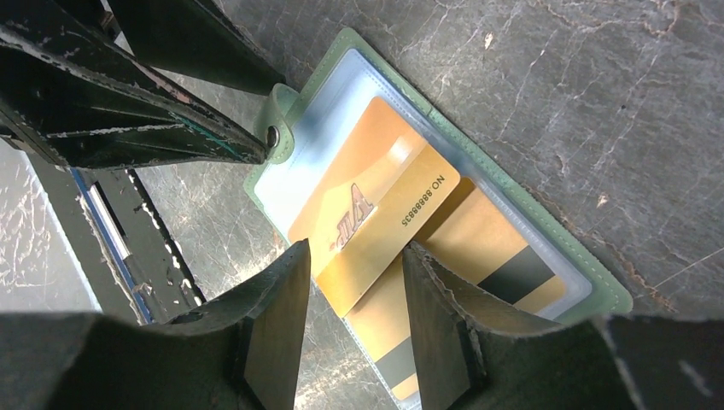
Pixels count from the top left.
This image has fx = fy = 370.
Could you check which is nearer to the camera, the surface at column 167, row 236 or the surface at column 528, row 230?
The surface at column 528, row 230
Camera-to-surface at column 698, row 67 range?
About 11.4 cm
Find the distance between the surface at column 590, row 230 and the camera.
About 13.3 cm
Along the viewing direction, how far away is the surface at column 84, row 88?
About 13.4 cm
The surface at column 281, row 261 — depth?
About 11.7 cm
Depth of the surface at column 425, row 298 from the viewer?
About 9.5 cm
